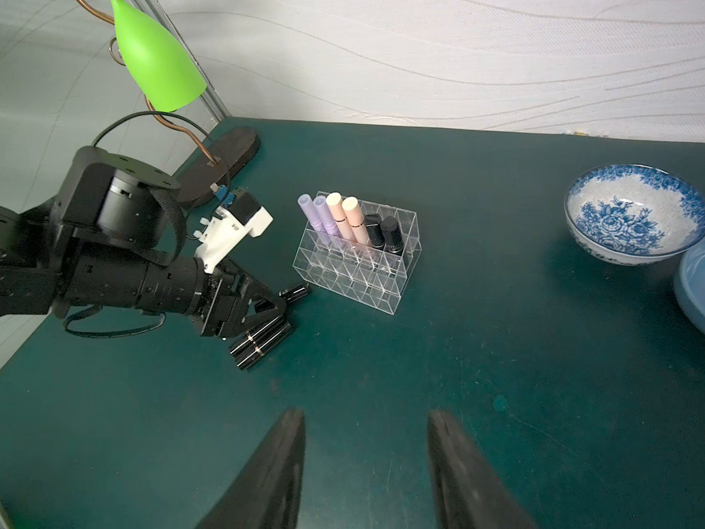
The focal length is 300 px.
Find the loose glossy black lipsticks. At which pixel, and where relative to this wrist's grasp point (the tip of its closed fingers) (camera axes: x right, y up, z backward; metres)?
(260, 341), offset (-0.120, -0.044, -0.292)

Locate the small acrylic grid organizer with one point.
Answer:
[358,274]

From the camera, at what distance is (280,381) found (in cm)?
37.1

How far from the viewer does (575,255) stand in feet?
1.136

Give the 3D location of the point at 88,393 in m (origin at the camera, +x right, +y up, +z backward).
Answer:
(-0.382, -0.175, -0.443)

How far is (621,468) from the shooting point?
0.809 feet

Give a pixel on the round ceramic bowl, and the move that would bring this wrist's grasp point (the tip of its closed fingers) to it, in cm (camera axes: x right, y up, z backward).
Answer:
(634, 215), offset (31.3, 9.9, -22.7)

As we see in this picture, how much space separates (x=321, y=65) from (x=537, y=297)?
50.5cm

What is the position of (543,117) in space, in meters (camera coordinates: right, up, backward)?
(0.294, 0.210, -0.443)

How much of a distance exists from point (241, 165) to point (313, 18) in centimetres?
29.1

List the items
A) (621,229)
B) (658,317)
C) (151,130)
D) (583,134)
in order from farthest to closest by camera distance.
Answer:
(151,130)
(583,134)
(621,229)
(658,317)

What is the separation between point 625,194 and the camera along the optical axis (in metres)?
0.328

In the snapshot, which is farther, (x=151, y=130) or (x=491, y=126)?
(x=151, y=130)

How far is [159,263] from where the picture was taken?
27.8cm

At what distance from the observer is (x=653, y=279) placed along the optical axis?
30.9cm

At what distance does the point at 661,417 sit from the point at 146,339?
0.622 meters

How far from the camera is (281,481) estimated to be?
76mm

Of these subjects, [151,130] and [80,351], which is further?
[151,130]

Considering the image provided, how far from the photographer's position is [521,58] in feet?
1.338

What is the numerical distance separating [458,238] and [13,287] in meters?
0.430
